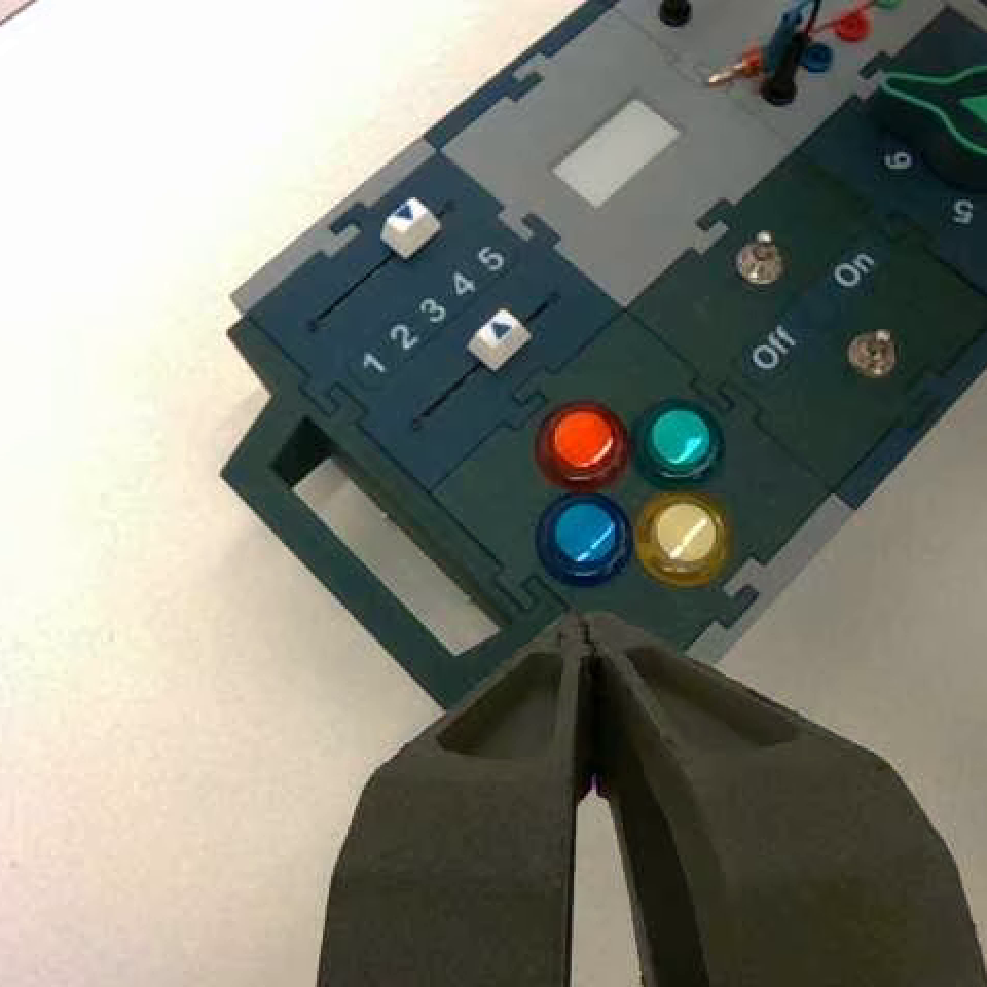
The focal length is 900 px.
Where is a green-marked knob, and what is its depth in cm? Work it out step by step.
Location: (973, 118)
Edge pixels: (961, 70), (971, 189)
Apparent span = sqrt((971 - 961)^2 + (189 - 70)^2) = 119 px
Real span: about 4.4 cm
Depth = focal length * real span / apparent span = 900 * 4.4 / 119 = 33.3 cm
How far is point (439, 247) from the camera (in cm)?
33.6
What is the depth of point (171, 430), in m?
0.409
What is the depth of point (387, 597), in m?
0.304
